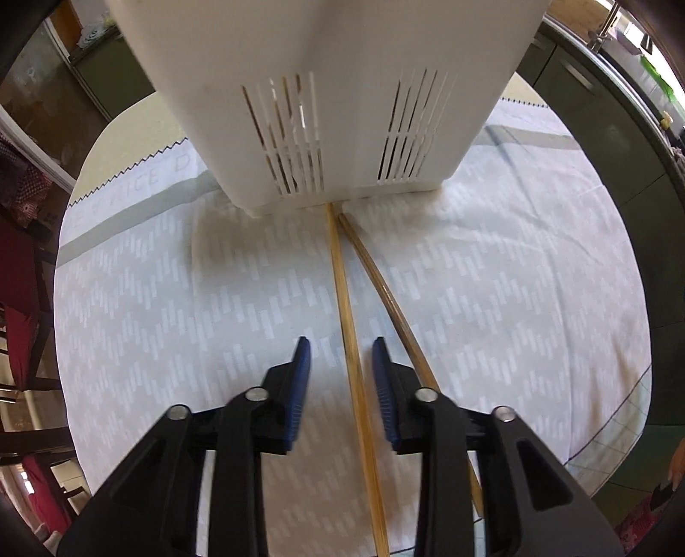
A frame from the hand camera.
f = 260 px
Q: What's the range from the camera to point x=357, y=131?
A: 10 centimetres, roughly.
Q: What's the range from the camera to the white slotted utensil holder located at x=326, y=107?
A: 8 centimetres, roughly.
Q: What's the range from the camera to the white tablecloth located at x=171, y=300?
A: 14 centimetres, roughly.
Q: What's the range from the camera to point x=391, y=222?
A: 15 centimetres, roughly.
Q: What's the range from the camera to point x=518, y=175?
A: 17 centimetres, roughly.
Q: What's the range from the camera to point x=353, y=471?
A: 12 centimetres, roughly.
